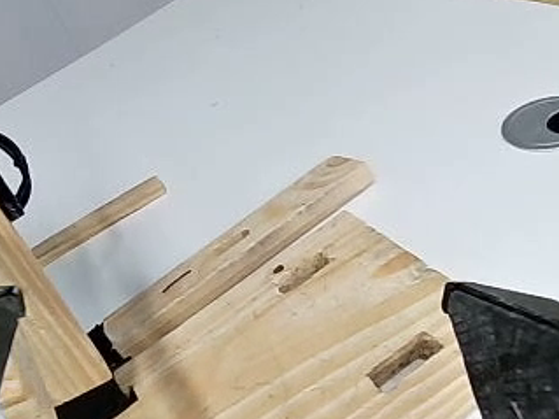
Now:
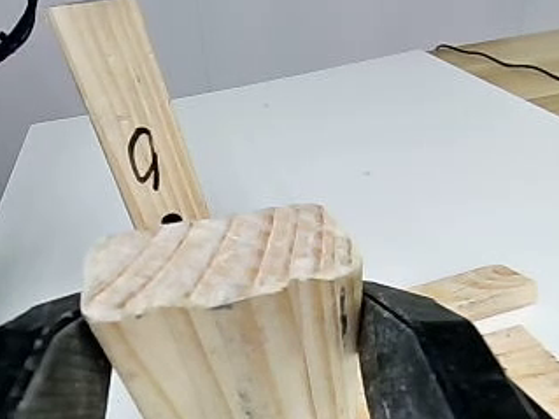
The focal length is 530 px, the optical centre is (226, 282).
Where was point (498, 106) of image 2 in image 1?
out of view
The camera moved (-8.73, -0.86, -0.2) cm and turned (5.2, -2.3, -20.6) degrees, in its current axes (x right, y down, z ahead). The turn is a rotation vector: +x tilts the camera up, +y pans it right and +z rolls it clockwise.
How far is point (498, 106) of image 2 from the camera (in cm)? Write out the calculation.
In image 1: out of view, so can't triangulate
Depth ≈ 70.4 cm
